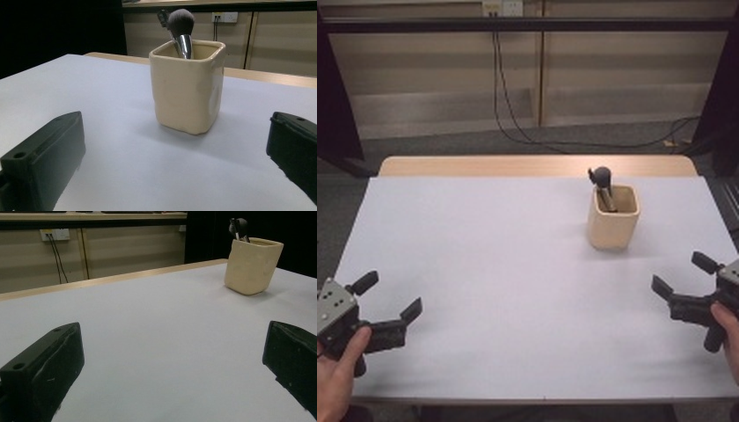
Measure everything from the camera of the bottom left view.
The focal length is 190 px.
### Need depth of the cup seen at (254, 265) from the camera. Give it in cm. Number only.
38.6

### Any idea how wide the cup seen at (254, 265) is, in cm? Number only.
9.5

